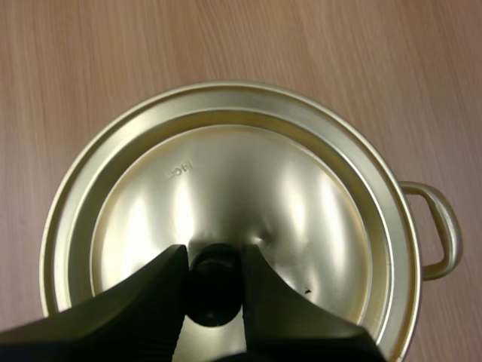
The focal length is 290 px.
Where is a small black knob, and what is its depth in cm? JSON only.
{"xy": [215, 298], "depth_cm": 11.3}
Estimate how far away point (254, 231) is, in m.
0.144
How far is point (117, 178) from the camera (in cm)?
15.0
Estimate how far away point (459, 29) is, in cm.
25.0
